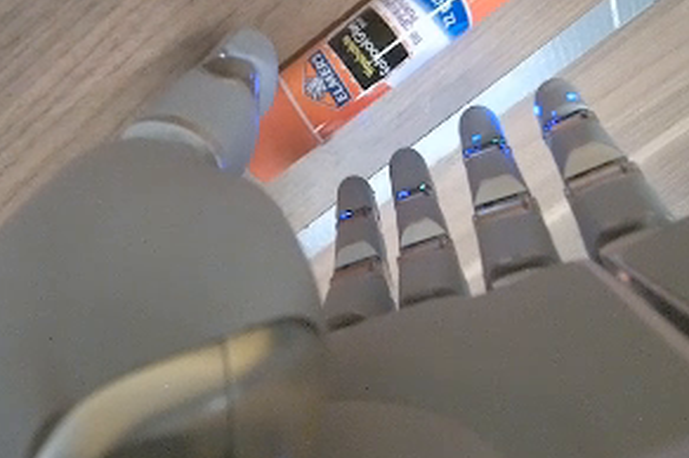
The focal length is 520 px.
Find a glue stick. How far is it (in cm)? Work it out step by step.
Pixel: (343, 72)
Edge pixels: (346, 22), (394, 83)
Size in the image = sqrt((394 - 346)^2 + (83 - 22)^2) = 78 px
Real size ≈ 2.5 cm
Depth = focal length * real size / size in the image = 520 * 2.5 / 78 = 16.7 cm
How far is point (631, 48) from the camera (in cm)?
23.8
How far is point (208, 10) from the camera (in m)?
0.17
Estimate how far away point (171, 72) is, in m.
0.18
